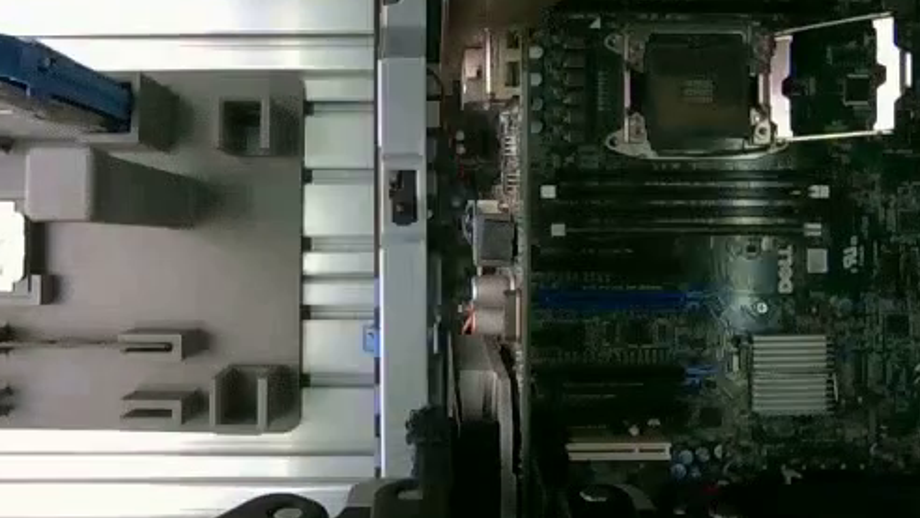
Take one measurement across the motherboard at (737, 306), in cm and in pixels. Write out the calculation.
True span ≈ 26.2 cm
Opposite edges: (731, 5), (741, 471)
Span in pixels = √((741 − 731)² + (471 − 5)²) = 466 px
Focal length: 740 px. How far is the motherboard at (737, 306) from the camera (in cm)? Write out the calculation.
Depth = focal length × true span / span in pixels = 740 × 26.2 / 466 = 41.6 cm
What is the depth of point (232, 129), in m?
0.401
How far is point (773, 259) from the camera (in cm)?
41.3
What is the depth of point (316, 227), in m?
0.432
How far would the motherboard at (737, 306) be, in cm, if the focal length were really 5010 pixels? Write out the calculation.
Depth = focal length × true span / span in pixels = 5010 × 26.2 / 466 = 281.7 cm
